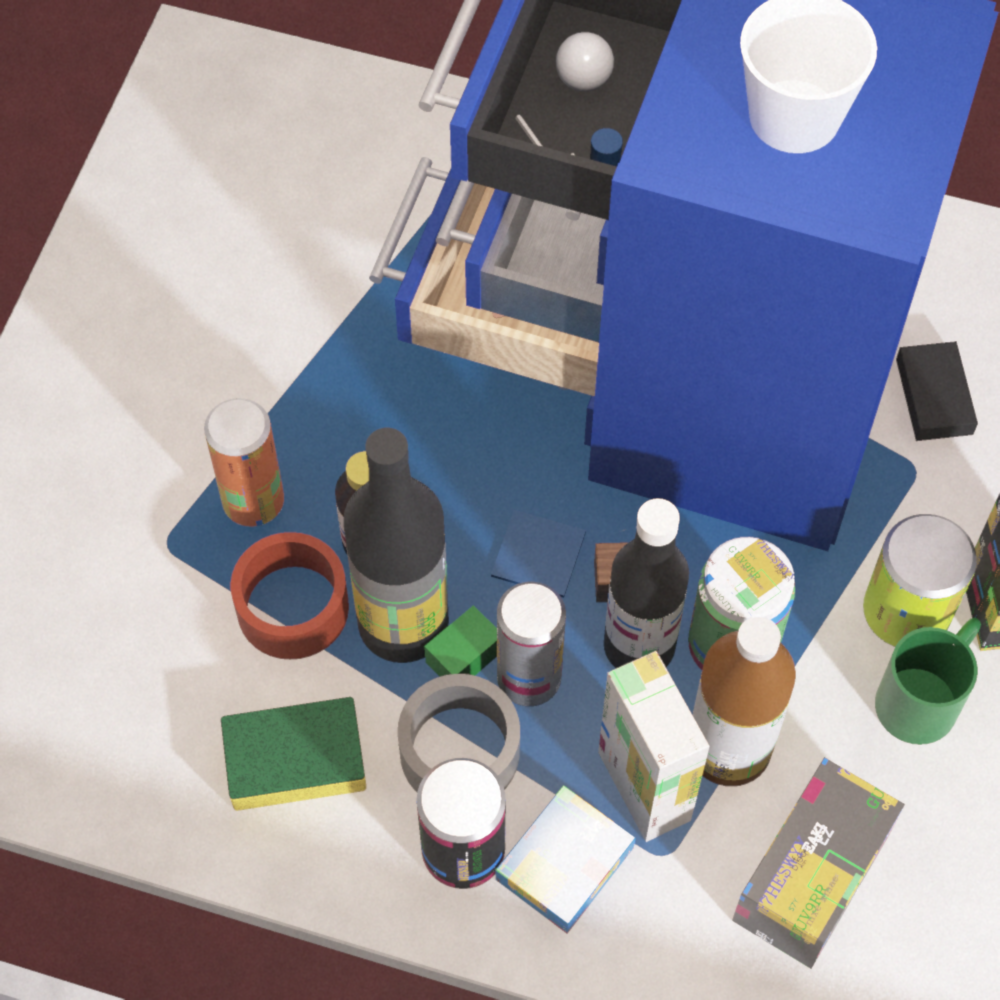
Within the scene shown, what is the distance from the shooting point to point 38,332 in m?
1.898

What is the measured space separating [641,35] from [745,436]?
32.2 cm

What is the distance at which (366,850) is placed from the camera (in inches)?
66.00

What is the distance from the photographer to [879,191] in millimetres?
1440

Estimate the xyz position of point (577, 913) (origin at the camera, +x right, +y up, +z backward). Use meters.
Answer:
(0.059, -0.317, -1.628)

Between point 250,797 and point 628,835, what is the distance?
29.8cm

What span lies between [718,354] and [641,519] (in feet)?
0.464

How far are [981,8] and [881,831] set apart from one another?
611mm

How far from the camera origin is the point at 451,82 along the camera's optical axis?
2027 millimetres

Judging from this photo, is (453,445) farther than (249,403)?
Yes

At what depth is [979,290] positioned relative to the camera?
6.297 ft

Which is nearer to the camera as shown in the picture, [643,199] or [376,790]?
[643,199]

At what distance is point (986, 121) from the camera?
3.122 m

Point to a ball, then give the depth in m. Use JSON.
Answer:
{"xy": [584, 61], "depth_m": 1.544}

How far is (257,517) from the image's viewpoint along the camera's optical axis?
178.9 centimetres

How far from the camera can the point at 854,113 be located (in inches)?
57.89

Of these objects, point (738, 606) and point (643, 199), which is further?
point (738, 606)

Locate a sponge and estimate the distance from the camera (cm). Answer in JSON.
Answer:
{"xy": [293, 753], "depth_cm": 167.8}

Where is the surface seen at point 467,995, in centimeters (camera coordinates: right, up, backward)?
(-3.9, -58.9, -252.6)
